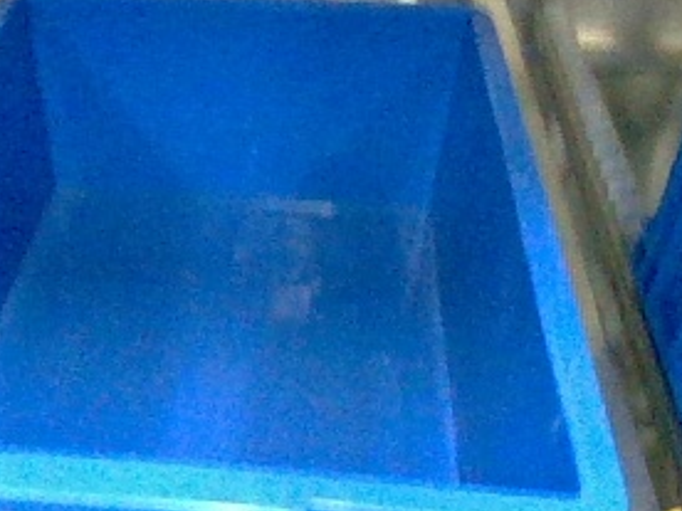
Estimate the distance from the camera to the spot at [594, 472]. No need to be exact.
362mm
Can you tell how much farther the camera is from the spot at [436, 220] than from the spot at [549, 366]? No need to be exact.
345mm
Please report the distance between the lens and the spot at [245, 307]. No need to be exact.
708mm
